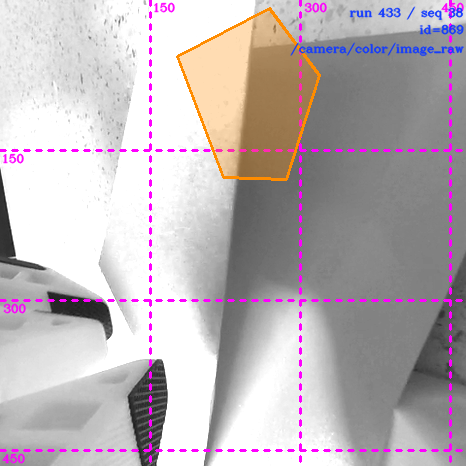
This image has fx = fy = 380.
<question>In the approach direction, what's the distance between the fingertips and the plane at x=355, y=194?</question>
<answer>0.2 inches</answer>
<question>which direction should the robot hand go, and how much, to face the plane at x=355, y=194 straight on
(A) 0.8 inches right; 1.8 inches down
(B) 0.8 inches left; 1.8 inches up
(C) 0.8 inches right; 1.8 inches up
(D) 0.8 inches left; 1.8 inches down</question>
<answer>C</answer>
